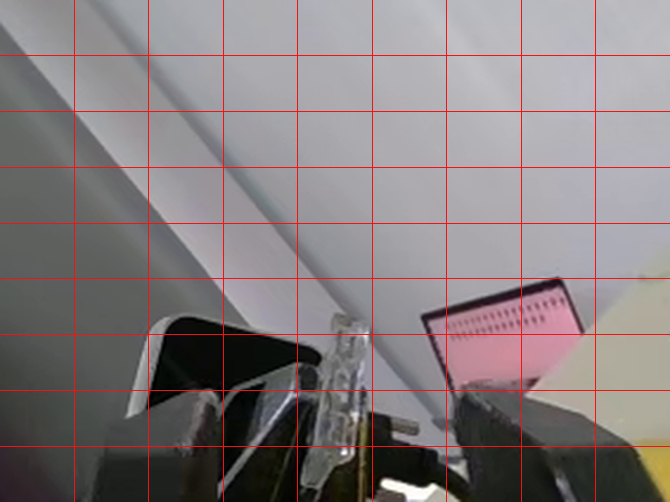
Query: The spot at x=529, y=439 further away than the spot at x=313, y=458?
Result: no
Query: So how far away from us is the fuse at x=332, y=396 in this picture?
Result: ~0.103 meters
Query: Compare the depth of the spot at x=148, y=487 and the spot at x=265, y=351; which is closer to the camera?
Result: the spot at x=148, y=487
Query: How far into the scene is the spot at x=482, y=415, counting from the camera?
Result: ~0.095 meters
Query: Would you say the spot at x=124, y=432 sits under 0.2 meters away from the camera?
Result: yes
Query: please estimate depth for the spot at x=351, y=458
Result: ~0.103 meters
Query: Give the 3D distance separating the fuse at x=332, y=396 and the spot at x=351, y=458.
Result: ~0.007 meters
